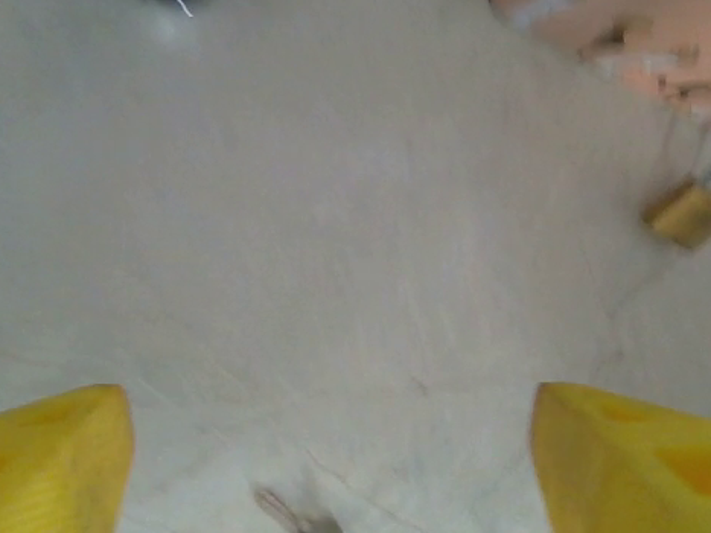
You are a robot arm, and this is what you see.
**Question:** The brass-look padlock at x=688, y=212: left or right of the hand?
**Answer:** Going by the photo, right.

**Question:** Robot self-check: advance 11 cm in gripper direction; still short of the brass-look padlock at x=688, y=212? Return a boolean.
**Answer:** true

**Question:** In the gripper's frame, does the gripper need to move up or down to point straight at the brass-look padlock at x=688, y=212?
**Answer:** Shift down.

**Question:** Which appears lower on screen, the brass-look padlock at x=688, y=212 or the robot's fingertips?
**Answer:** In the picture, the robot's fingertips appear lower than the brass-look padlock at x=688, y=212.

